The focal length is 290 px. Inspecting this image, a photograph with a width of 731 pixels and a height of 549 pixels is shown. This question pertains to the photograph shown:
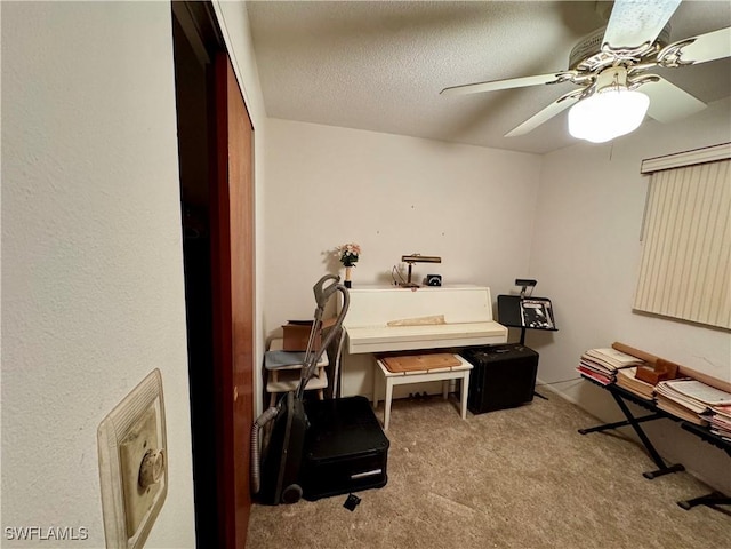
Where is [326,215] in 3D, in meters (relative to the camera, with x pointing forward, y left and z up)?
(2.50, 0.35, 0.52)

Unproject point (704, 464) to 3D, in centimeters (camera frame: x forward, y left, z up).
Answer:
(180, -214, -120)

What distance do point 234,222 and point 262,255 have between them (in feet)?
3.64

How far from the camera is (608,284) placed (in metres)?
2.37

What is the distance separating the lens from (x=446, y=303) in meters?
2.56

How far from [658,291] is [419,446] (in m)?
2.04

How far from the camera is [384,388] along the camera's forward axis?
99.6 inches

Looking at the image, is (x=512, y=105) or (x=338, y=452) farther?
(x=512, y=105)

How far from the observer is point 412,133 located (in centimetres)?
251

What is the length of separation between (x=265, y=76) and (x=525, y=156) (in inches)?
101

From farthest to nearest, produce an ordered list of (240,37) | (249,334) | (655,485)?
(655,485), (249,334), (240,37)

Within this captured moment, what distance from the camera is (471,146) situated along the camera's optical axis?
2.75m

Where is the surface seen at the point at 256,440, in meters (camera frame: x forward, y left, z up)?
(1.50, 0.57, -0.87)

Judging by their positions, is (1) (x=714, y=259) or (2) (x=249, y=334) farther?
(1) (x=714, y=259)

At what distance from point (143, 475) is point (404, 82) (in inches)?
79.6

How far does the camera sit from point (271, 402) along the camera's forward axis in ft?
6.83

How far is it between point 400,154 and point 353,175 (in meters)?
0.48

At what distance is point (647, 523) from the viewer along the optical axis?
1.52m

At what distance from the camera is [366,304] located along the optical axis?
2.37 metres

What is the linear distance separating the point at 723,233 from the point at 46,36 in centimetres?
286

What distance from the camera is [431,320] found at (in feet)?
8.13

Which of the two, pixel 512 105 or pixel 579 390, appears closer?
pixel 512 105

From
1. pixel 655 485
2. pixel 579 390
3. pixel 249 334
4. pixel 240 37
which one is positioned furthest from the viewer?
pixel 579 390
